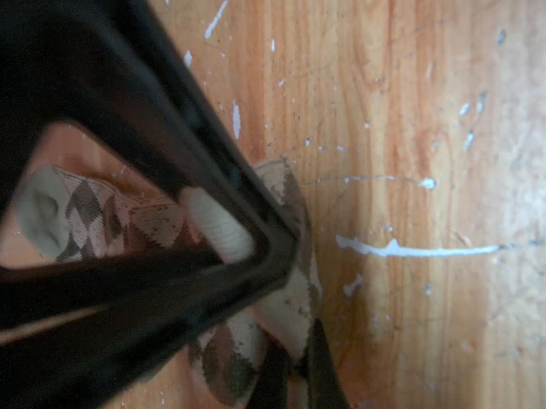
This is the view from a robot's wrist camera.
Q: What's the z-distance of the surface at (447, 313) from the camera (centimetres)? Format: JSON
A: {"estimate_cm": 7.3}
Q: Which has more distance from the camera: the argyle sock near (85, 219) or the surface at (387, 56)? Format: JSON
A: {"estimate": "argyle sock near (85, 219)"}
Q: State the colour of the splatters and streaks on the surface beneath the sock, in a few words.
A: White
Q: At what distance from the camera does the surface at (310, 170) appear (centimetres)? Format: JSON
A: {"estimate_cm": 9.4}
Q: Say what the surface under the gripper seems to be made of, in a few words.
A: Wood
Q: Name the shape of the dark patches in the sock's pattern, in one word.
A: Diamond
